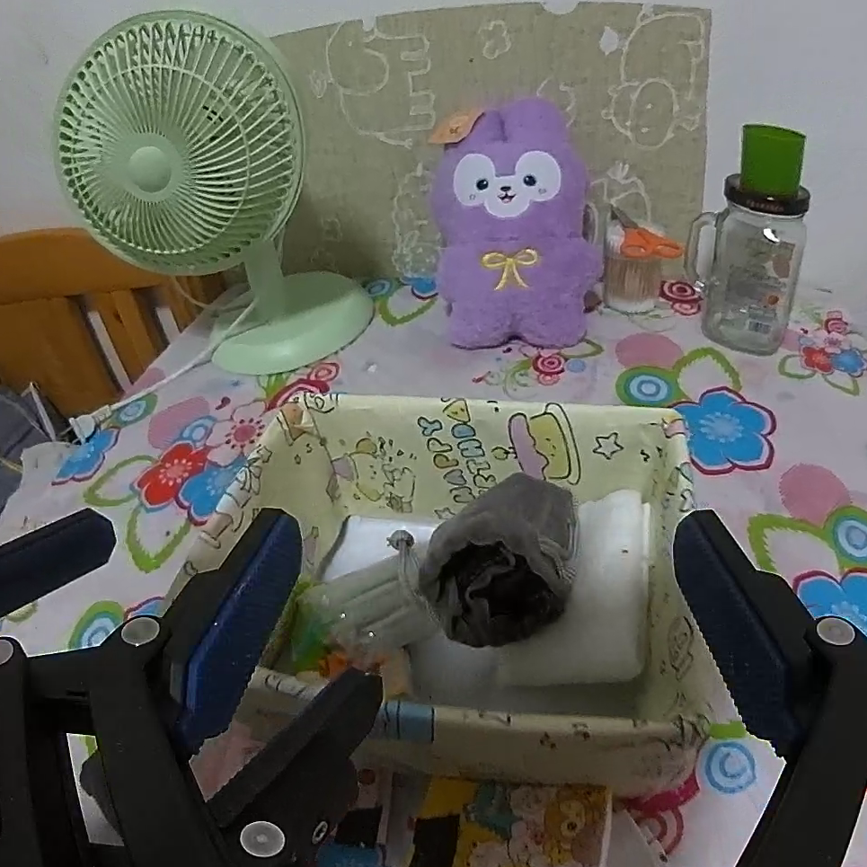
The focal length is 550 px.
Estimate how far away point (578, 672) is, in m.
0.195
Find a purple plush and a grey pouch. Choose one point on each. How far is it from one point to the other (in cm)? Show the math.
Purple plush: pixel (508, 193), depth ≈ 43.6 cm
Grey pouch: pixel (498, 570), depth ≈ 21.3 cm
Offset in the image plane ≈ 22.5 cm
Depth offset = 43.6 - 21.3 = 22.3 cm
Straight-line distance = sqrt(offset in the image plane^2 + depth offset^2) = sqrt(22.5^2 + 22.3^2) = 31.7 cm
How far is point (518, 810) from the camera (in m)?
0.160
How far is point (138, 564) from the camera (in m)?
0.299
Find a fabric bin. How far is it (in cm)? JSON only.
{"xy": [333, 457], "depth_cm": 28.9}
